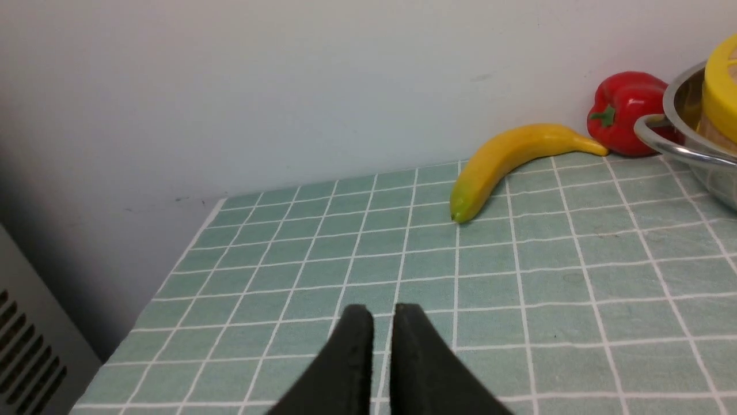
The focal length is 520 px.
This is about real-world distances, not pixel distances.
Distance (the spot at <238, 218>, the spot at <405, 50>): 25.1 centimeters
Distance (the spot at <395, 301>, the spot at <482, 41>): 27.0 centimeters
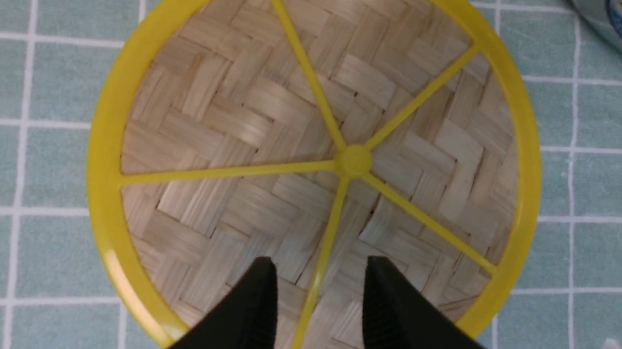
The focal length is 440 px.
Distance (the spot at <290, 127>, the spot at <519, 259>): 13.4 centimeters
Distance (the spot at <157, 81>, the spot at <42, 197>): 7.0 centimeters
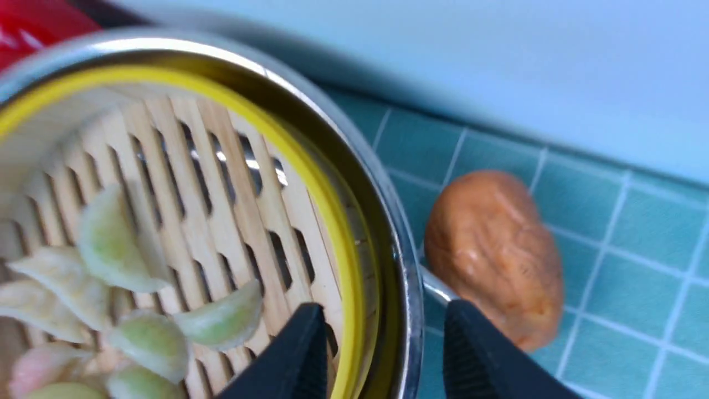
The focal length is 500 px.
Distance (the spot at <77, 284>, the spot at <401, 215>): 18.7 centimeters
Distance (the spot at <425, 19>, the spot at <555, 308>): 15.0 centimeters
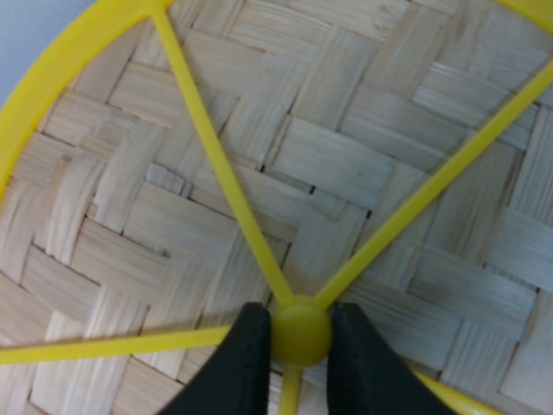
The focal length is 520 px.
Distance (the spot at <120, 267>, the spot at <500, 117>): 10.0 centimeters
Distance (the spot at <453, 159>, the spot at <310, 195>): 3.5 centimeters
